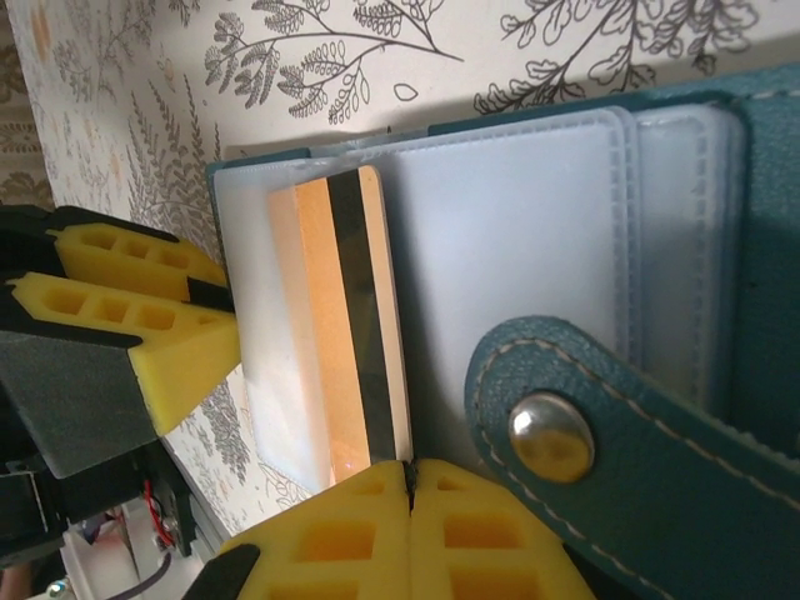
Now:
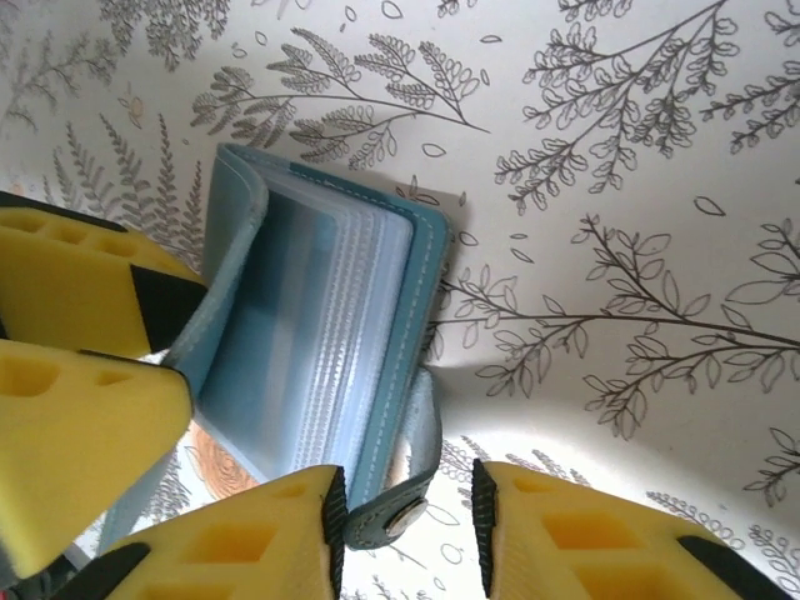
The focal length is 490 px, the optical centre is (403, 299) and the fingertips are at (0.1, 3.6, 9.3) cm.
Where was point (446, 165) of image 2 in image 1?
[419, 109]
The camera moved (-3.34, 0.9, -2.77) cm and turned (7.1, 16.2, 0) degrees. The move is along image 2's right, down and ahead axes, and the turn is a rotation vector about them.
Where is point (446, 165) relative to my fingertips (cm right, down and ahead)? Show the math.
Same point in image 1: (419, 109)
Lens distortion: small
Without the rotation = (419, 109) rotated by (-7.1, -16.2, 0) degrees = (280, 172)
Disparity in x = 280 - 446 = -166 px
Pixels from centre = 280 - 403 = -123 px
Depth = (focal length · move right - pixels from centre · move ahead) / disparity = (490 · (-3.34) - (-123) · (-2.77)) / (-166) = (-1636.6 - 340.71) / (-166) = -1977.31 / (-166) = 11.9 cm
Right of the camera = (x - centre x) · depth / focal length = (446 - 403) · 11.9 / 490 = 1.0 cm
Down from the camera = (y - centre y) · depth / focal length = (165 - 299) · 11.9 / 490 = -3.3 cm
Offset = (right, down, depth) - fingertips = (1.0, -3.3, 11.9) - (0.1, 3.6, 9.3) = (0.9, -6.9, 2.6) cm
Between the fingers? no
